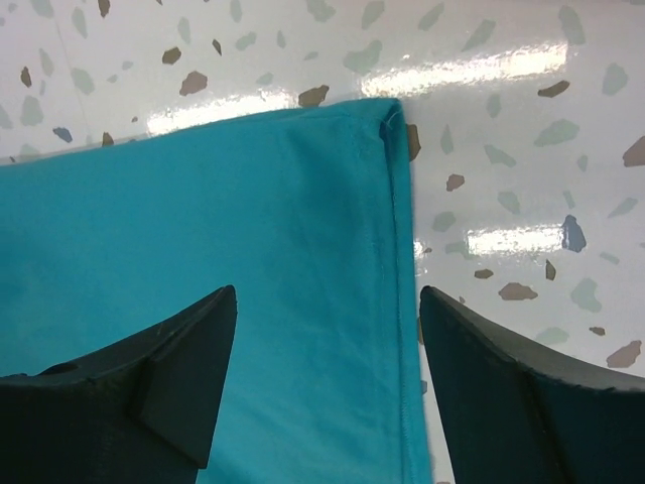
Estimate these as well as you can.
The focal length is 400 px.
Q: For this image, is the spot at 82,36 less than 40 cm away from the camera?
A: Yes
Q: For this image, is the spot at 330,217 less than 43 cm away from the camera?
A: Yes
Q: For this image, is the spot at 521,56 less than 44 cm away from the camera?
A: Yes
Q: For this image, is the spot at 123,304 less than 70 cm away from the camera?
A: Yes
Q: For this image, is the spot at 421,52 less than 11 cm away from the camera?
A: No
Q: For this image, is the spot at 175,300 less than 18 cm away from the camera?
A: No
